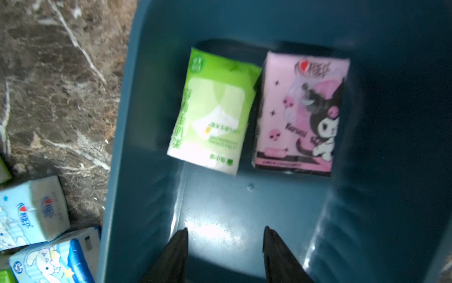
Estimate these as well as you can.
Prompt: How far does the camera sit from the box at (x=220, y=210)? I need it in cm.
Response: Looks like 14.7 cm.

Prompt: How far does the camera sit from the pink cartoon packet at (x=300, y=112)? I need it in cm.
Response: Looks like 10.1 cm.

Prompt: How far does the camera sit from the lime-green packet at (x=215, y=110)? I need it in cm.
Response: Looks like 10.6 cm.

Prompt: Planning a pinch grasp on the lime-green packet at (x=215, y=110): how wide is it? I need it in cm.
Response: About 4.7 cm, judging by the image.

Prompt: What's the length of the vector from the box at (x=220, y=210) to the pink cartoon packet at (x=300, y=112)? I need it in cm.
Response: I'd say 10.3 cm.

